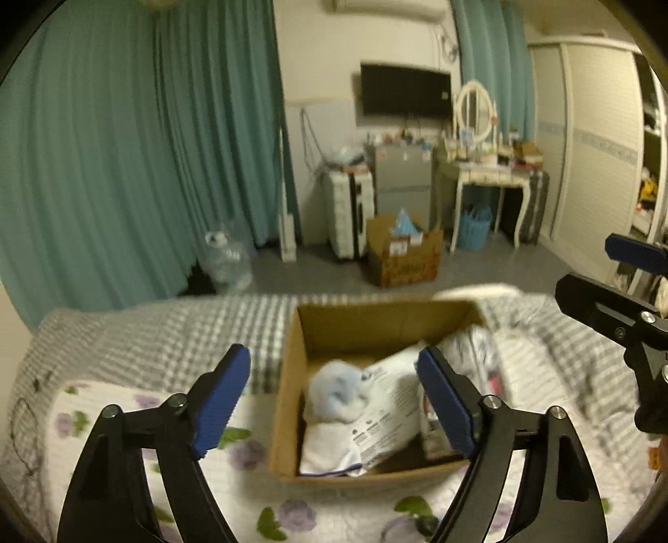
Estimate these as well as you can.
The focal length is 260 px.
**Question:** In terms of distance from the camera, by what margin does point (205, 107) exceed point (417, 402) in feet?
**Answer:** 3.8 ft

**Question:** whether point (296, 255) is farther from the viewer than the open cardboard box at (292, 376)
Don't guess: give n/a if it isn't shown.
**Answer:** yes

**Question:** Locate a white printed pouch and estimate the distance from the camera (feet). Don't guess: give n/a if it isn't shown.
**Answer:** (386, 422), 0.8 ft

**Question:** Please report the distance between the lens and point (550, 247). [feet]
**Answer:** 5.5 ft

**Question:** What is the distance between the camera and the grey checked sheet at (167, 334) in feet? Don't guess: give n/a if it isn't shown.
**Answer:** 1.2 ft

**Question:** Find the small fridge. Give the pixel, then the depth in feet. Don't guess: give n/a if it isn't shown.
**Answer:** (403, 180), 4.9 ft

